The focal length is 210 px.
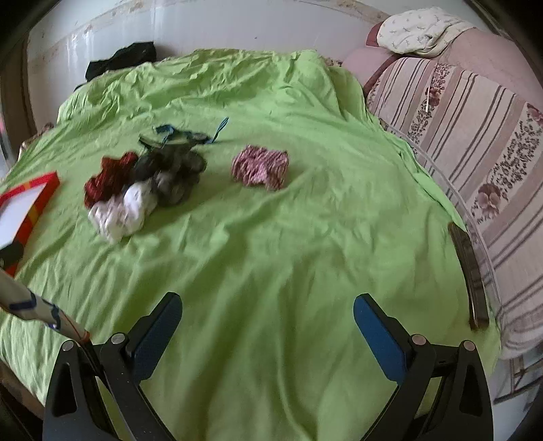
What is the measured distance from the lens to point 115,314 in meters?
0.137

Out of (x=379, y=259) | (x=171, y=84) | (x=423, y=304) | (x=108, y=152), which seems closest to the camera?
(x=423, y=304)

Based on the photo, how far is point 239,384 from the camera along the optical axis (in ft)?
0.396

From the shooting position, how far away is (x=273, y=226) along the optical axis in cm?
23.2

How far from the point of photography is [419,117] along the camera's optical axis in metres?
0.330

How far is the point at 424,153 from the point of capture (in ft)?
1.104

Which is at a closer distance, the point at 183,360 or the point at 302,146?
the point at 183,360

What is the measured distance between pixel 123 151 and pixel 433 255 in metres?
0.562

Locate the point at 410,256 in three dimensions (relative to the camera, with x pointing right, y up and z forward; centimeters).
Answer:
(15.5, -2.4, 18.8)

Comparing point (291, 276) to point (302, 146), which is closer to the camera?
point (291, 276)

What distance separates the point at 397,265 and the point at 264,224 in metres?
0.155

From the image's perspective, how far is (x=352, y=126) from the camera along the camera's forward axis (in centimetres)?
41.3

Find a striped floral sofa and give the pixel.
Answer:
[475,142]

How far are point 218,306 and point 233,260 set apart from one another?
0.050m

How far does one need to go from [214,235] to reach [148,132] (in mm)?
373

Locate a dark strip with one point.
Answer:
[470, 275]

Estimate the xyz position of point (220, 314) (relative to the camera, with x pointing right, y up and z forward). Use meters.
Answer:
(-0.038, -0.064, 0.153)

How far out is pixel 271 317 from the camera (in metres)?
0.152

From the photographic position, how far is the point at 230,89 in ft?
1.507
